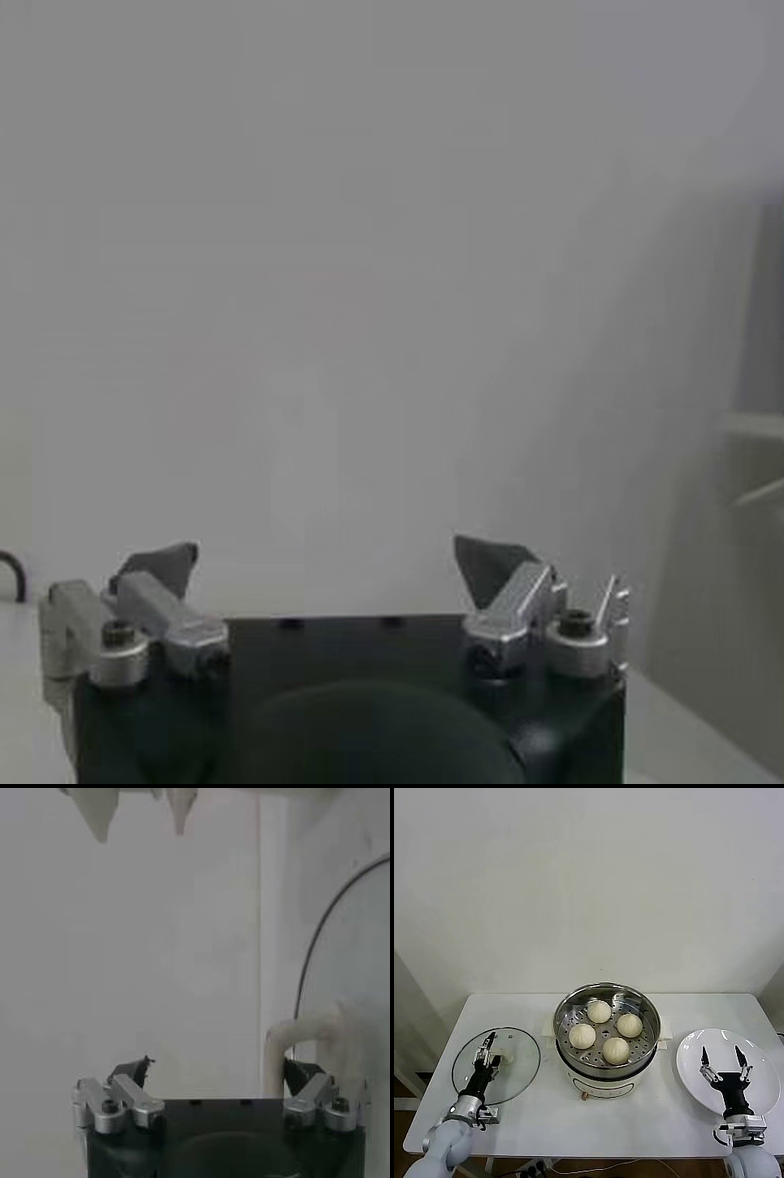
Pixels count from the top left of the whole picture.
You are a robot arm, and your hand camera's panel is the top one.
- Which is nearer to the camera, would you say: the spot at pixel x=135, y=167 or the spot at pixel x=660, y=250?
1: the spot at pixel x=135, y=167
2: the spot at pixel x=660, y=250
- 1
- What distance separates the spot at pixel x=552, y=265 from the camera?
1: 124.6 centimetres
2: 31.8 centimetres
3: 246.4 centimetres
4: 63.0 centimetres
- 4
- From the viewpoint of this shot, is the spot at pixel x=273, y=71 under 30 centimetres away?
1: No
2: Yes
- 1
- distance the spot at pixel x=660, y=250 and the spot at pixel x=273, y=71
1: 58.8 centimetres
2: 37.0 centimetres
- 2
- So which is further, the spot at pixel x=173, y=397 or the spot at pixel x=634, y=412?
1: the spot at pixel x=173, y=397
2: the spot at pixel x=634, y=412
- 2
